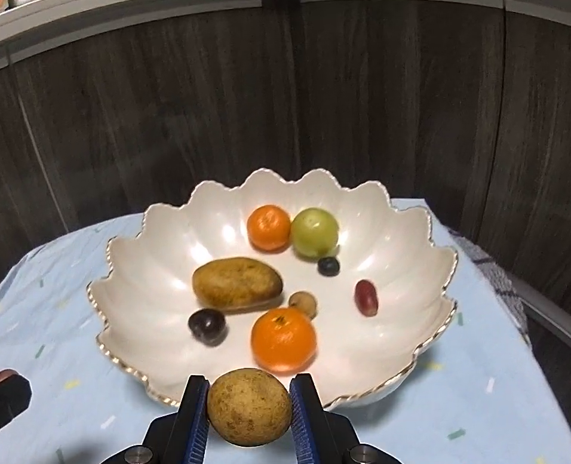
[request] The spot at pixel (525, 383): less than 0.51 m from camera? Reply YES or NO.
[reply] YES
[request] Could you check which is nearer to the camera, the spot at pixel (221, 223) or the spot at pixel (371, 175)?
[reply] spot at pixel (221, 223)
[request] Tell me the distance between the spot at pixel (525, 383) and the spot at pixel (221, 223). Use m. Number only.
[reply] 0.326
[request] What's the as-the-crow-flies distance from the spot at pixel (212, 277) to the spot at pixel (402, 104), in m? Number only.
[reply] 0.353
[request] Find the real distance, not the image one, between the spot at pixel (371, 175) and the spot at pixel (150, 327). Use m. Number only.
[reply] 0.420
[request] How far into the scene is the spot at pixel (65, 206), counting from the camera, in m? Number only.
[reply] 0.490
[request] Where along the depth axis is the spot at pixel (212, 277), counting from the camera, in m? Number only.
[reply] 0.295
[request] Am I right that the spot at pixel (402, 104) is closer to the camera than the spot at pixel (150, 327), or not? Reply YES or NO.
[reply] NO
